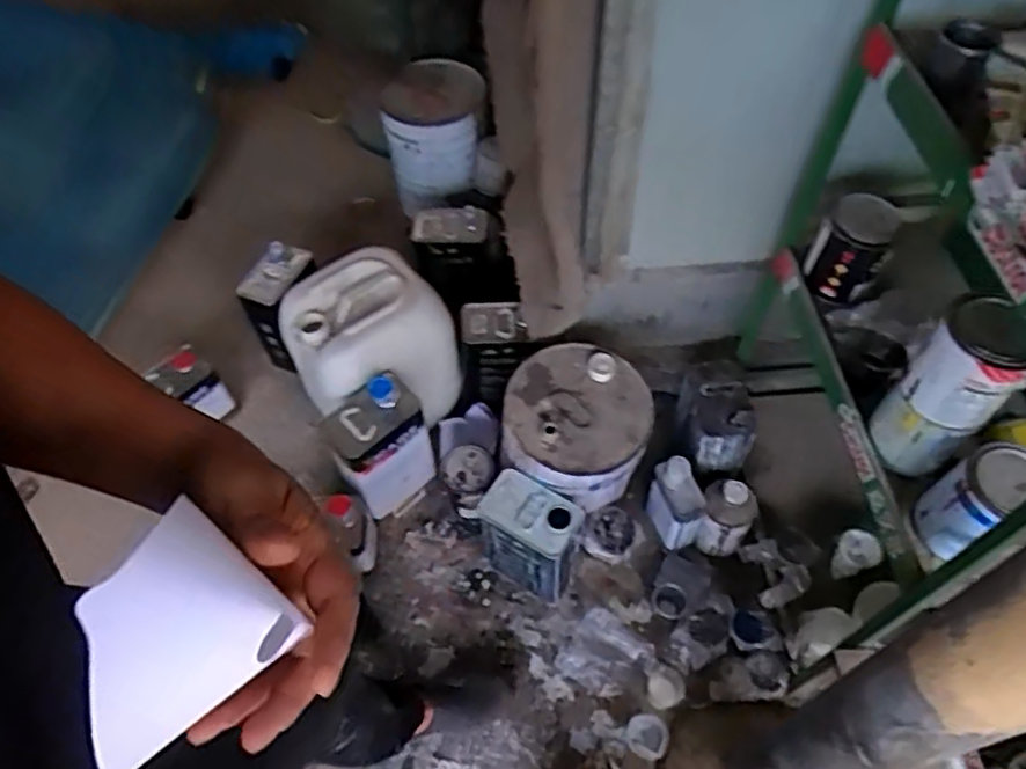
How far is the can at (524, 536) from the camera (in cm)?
137.1
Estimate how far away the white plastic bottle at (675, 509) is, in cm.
143.6
